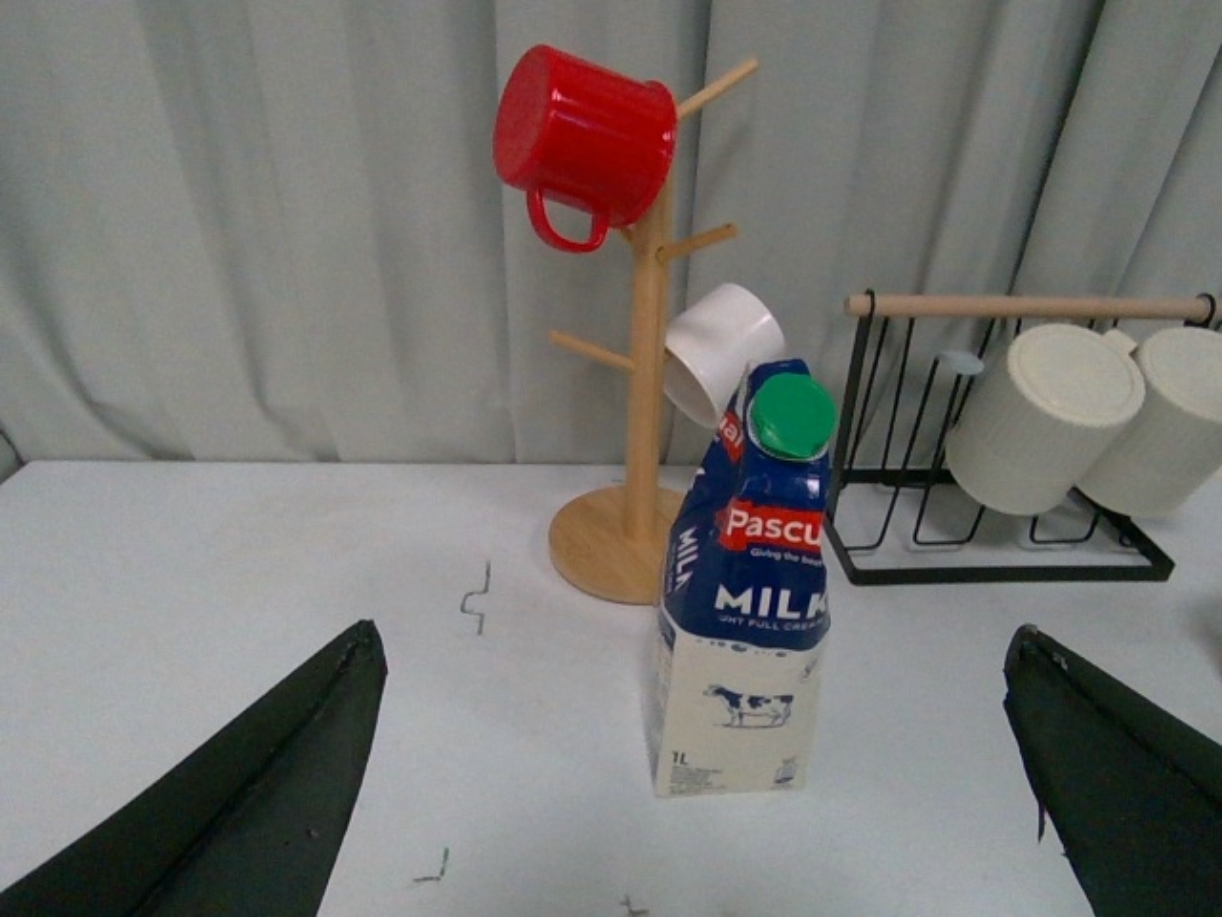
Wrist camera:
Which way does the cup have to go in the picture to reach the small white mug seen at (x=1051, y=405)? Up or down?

down

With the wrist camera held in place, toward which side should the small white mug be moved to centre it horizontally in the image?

left

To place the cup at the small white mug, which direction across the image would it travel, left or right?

right

